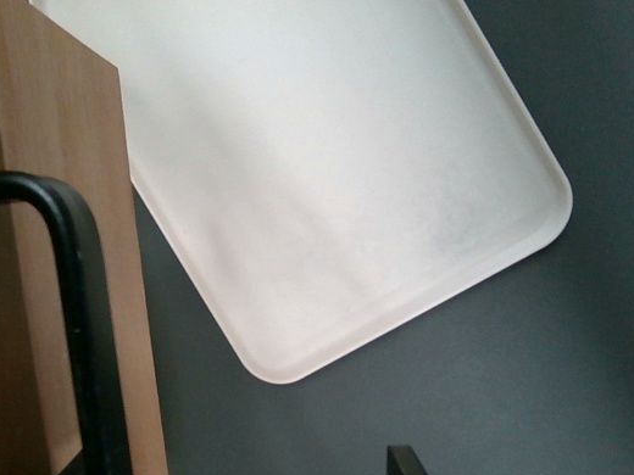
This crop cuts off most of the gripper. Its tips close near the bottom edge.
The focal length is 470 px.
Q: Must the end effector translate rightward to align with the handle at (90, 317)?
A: nope
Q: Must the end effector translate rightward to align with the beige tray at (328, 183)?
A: yep
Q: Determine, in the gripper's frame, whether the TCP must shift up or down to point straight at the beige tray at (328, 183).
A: up
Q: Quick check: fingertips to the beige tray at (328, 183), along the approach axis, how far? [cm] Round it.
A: approximately 21 cm
